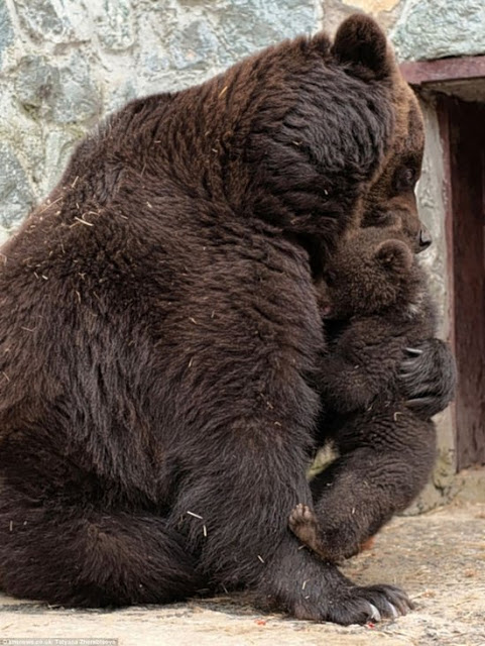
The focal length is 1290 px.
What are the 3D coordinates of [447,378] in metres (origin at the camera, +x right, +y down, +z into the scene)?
(0.77, 0.21, 4.85)

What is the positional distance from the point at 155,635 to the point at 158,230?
143 centimetres

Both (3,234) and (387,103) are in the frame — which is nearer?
(387,103)

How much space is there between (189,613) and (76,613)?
0.40 meters

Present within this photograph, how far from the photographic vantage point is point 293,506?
4492 millimetres

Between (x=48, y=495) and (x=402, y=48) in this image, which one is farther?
(x=402, y=48)

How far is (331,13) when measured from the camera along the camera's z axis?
6668 millimetres

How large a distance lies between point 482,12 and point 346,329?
7.90 feet

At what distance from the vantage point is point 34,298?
466 centimetres

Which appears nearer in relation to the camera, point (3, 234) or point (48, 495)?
point (48, 495)

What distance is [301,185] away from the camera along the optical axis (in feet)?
15.4

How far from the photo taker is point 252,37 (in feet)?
22.0

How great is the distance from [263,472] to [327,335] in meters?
0.71

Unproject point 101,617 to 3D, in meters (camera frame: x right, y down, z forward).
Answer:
(-0.48, 1.00, 4.42)

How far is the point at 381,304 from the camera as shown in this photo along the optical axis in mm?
4770

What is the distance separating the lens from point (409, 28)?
6.59 meters

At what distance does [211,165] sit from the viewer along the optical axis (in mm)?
4688

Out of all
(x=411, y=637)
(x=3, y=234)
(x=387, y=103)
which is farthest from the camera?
(x=3, y=234)

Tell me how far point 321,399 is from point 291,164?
871 millimetres

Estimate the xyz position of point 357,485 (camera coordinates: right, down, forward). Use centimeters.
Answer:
(41, 58, 463)

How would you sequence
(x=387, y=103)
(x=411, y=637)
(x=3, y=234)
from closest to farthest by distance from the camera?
(x=411, y=637) < (x=387, y=103) < (x=3, y=234)

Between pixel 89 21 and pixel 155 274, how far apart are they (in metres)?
2.54

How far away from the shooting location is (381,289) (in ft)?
15.6
